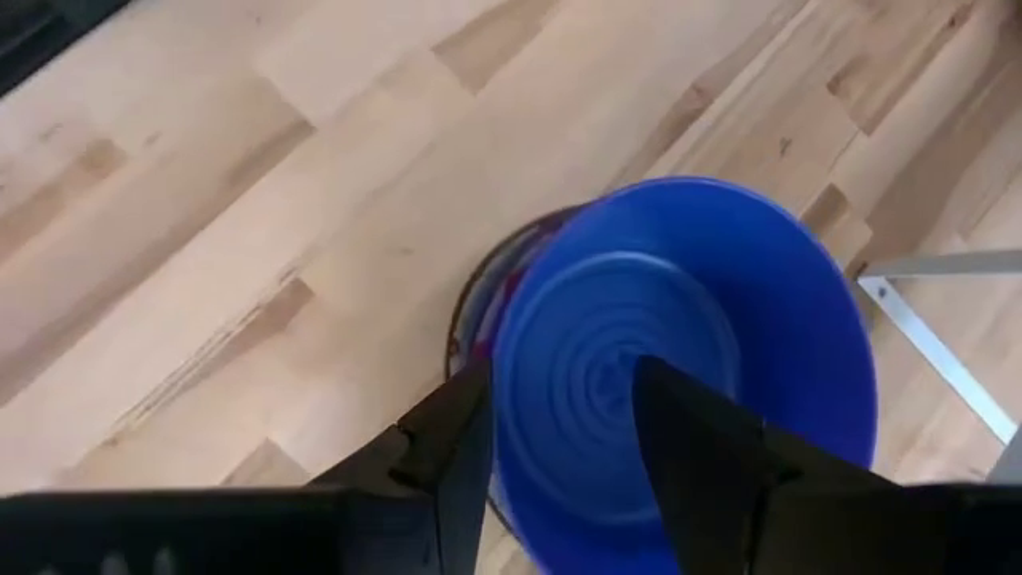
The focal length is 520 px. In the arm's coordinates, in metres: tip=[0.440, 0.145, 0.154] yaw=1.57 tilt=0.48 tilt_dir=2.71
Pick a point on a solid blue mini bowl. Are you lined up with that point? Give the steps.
Solid blue mini bowl: pixel (682, 277)
Spot straight below the gripper: (473, 348)
Offset right in the picture ≈ 0.062 m
Offset up in the picture ≈ 0.029 m
Picture right, in the arm's axes = (cos(yaw), sin(yaw)) = (cos(1.57), sin(1.57)) = (0.001, 1.000)
Picture up, in the arm's axes = (-sin(yaw), cos(yaw)) = (-1.000, 0.001)
Move = offset right × picture right + offset up × picture up = 0.062 × (0.001, 1.000) + 0.029 × (-1.000, 0.001) = (-0.029, 0.062) m
Goal = tip + move = (0.440, 0.145) + (-0.029, 0.062) = (0.411, 0.207) m
Length of the move = √((-0.029)² + 0.062²) = 0.068 m
Lined up (within 0.02 m)? 0.068 ≥ 0.02, so no
